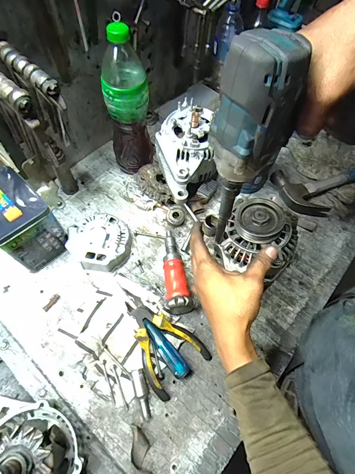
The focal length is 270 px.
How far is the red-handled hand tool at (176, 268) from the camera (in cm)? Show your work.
Edge pixels: (166, 231), (187, 313)
True span parallel to the image plane ≈ 14.8 cm
Span in pixels = √((187 − 166)² + (313 − 231)²) = 85 px
Distance from the camera = focal length × true span / span in pixels = 270 × 14.8 / 85 = 47.0 cm
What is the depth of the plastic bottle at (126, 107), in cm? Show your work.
Edge pixels: (114, 21), (136, 173)
True span parallel to the image plane ≈ 27.8 cm
Span in pixels = √((136 − 114)² + (173 − 21)²) = 154 px
Distance from the camera = focal length × true span / span in pixels = 270 × 27.8 / 154 = 48.7 cm
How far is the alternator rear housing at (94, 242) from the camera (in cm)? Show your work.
Edge pixels: (65, 243), (131, 242)
True span parallel to the image plane ≈ 12.3 cm
Span in pixels = √((131 − 65)² + (243 − 242)²) = 66 px
Distance from the camera = focal length × true span / span in pixels = 270 × 12.3 / 66 = 50.3 cm
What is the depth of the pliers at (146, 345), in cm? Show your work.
Edge pixels: (122, 289), (168, 400)
True span parallel to the image plane ≈ 18.7 cm
Span in pixels = √((168 − 122)² + (400 − 289)²) = 120 px
Distance from the camera = focal length × true span / span in pixels = 270 × 18.7 / 120 = 42.1 cm
